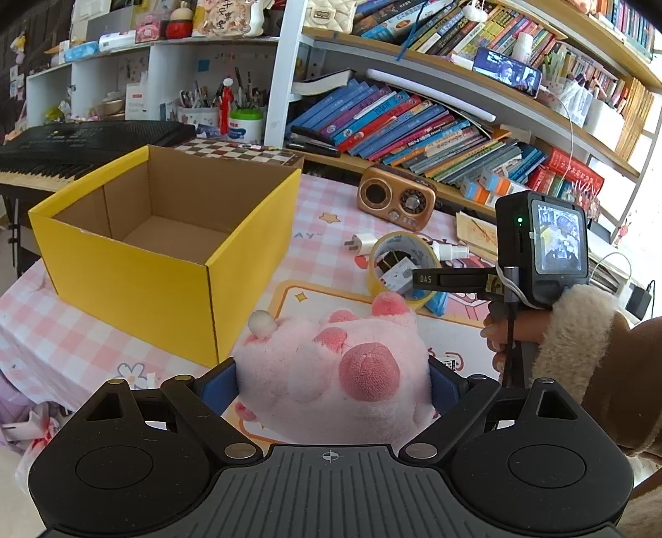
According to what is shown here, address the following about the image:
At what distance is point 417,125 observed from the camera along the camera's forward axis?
2.055 ft

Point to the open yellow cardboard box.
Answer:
[166,248]

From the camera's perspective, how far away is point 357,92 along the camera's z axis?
60.4 centimetres

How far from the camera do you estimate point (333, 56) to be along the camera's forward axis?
695mm

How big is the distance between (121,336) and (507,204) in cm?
35.3

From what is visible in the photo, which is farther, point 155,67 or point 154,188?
point 155,67

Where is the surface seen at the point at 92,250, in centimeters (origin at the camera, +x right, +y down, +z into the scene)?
(-19.2, -2.9, 19.3)

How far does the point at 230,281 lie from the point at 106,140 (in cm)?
67.2

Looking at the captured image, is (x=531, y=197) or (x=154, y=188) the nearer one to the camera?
(x=531, y=197)

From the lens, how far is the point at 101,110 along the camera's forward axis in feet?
2.291

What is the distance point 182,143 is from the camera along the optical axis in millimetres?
577

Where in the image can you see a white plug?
[360,244]

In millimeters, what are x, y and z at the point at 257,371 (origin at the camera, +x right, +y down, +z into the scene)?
(-28, 32, 112)

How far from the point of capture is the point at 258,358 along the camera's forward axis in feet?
0.375

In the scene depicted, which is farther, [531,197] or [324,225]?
[324,225]

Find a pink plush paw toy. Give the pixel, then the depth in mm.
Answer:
(335, 368), 105 mm

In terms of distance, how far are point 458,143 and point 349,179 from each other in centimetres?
27.8

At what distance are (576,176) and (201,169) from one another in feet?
2.855

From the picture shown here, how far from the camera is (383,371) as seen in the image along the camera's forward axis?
100 mm

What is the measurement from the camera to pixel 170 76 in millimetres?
657
